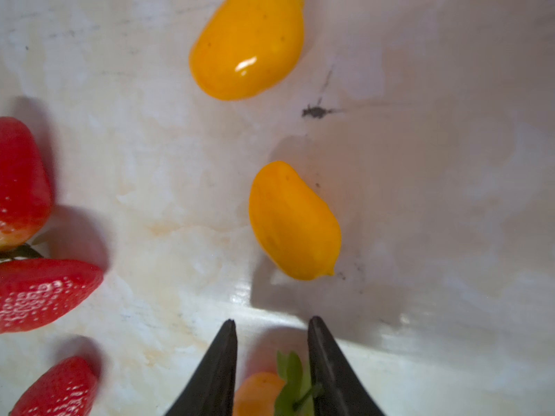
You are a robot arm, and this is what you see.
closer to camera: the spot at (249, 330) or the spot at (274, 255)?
the spot at (274, 255)
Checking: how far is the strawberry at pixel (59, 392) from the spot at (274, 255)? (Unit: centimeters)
roughly 15.0 centimetres
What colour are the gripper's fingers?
The gripper's fingers are black.
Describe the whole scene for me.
A gripper is looking down at a pale, marked surface with several fruit-like items on it. Red ones sit along the left side, yellow-orange oval ones are at the top and in the middle, and an orange one with a green part is between the gripper's fingers at the bottom.
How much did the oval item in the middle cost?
The photo can't show its price.
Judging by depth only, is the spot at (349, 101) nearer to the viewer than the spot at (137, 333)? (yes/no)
yes
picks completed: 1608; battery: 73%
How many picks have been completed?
1608 picks.
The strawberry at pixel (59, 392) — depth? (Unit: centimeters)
roughly 12.8 centimetres
